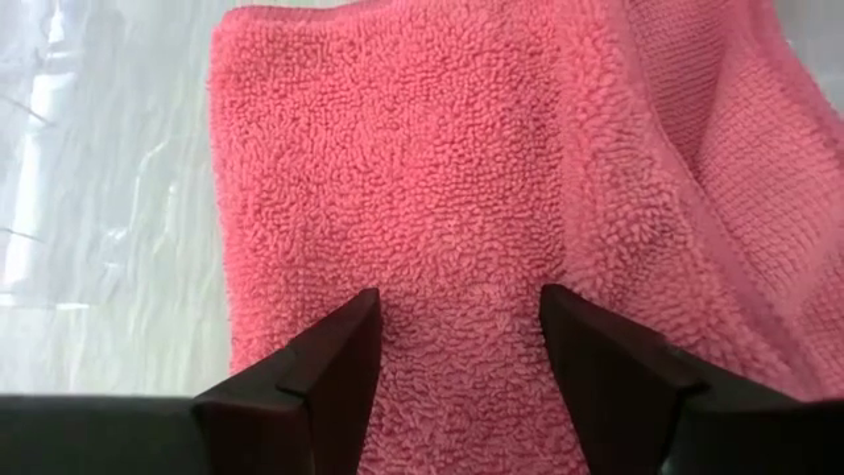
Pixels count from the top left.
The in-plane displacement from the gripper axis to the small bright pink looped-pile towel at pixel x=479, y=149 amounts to 0.004 meters right and 0.039 meters up.
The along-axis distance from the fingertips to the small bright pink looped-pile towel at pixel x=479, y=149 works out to 0.022 meters.
